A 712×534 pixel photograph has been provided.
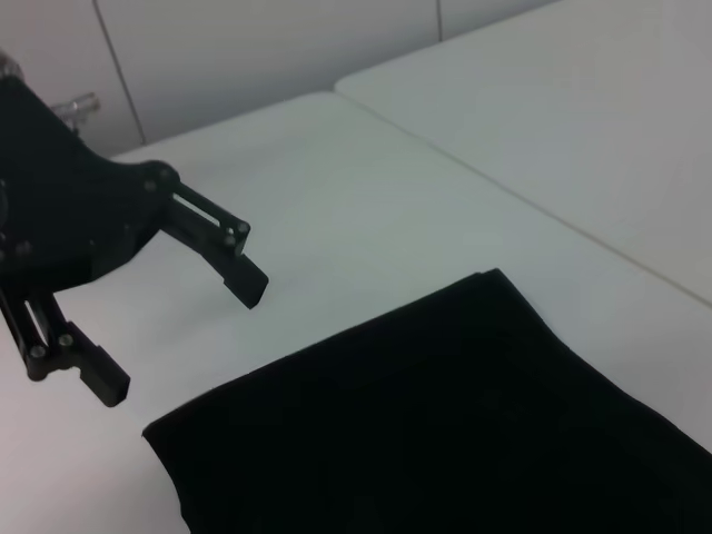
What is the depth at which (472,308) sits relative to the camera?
1.395 feet

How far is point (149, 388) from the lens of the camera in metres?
0.413

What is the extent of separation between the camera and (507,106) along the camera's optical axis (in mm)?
681

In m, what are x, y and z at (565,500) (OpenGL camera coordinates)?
(0.093, -0.106, -0.313)

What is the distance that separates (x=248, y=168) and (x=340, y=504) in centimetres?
39.5

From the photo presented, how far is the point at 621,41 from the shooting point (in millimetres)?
779

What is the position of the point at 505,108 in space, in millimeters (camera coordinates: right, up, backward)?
(143, 161, -677)

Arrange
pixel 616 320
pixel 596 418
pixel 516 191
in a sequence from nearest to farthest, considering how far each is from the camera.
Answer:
pixel 596 418, pixel 616 320, pixel 516 191

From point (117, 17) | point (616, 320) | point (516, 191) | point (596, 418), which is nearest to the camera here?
point (596, 418)

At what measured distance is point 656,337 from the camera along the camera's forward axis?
39.7 centimetres

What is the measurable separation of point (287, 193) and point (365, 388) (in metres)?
0.262

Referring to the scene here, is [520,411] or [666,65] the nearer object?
[520,411]

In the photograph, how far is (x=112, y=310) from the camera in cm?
48.3

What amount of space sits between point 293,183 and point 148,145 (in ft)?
0.882

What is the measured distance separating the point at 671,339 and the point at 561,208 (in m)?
0.156

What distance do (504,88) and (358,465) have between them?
0.501m

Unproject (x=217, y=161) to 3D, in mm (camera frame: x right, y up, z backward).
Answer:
(-143, 106, -664)

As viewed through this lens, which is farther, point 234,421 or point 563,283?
point 563,283

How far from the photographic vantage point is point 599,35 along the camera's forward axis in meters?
0.804

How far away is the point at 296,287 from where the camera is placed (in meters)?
0.478

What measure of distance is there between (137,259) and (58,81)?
0.298 meters

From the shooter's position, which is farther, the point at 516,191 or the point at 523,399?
the point at 516,191

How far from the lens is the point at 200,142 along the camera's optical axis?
707 millimetres
